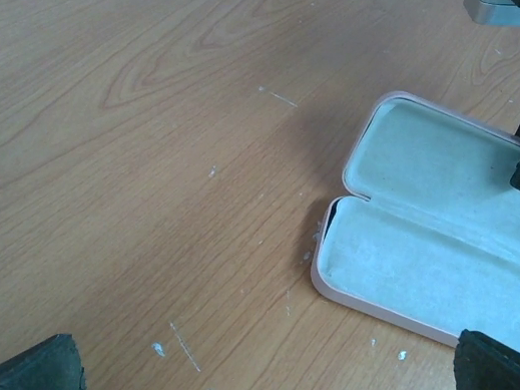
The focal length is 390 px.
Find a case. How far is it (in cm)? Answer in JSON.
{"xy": [436, 249], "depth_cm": 25.9}
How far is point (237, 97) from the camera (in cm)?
29.8
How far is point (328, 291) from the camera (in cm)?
22.6
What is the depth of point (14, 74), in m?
0.26
